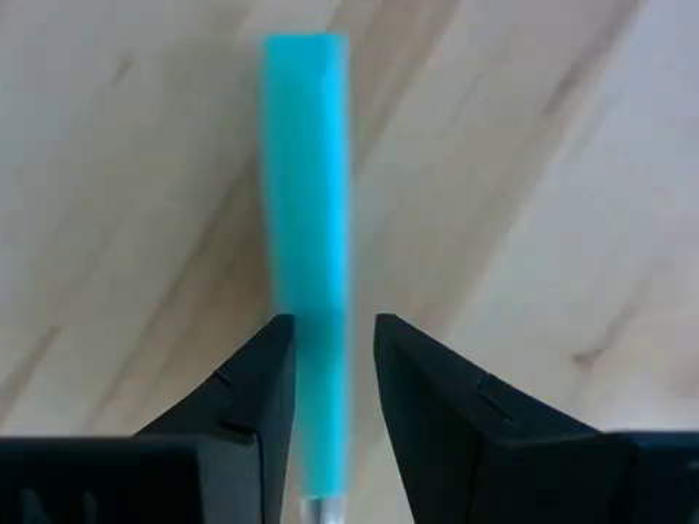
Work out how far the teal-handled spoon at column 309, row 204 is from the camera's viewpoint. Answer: 11 cm
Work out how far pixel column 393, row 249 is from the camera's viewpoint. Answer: 13 cm
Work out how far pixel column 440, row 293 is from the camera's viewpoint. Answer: 13 cm
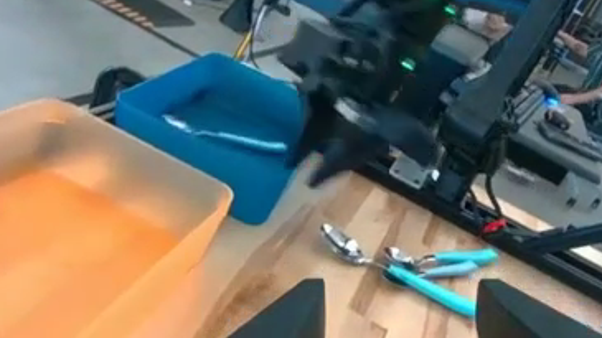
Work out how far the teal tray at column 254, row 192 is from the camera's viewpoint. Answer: 53 cm
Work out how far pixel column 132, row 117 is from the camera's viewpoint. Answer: 53 cm
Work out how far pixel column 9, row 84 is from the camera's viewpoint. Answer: 239 cm
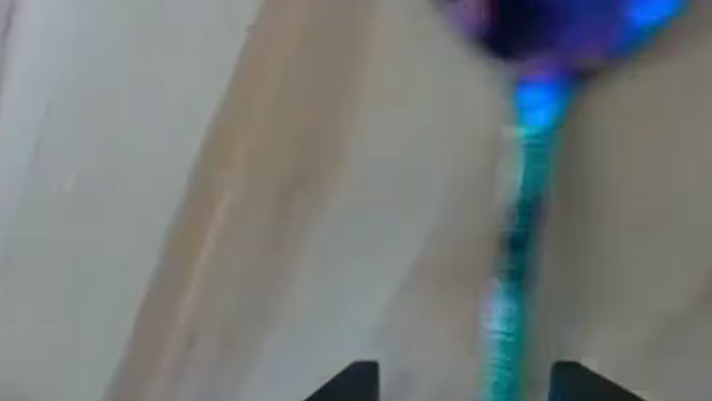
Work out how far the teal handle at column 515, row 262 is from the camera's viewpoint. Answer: 12 cm
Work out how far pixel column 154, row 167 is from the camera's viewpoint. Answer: 14 cm
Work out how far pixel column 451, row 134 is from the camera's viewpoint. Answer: 12 cm
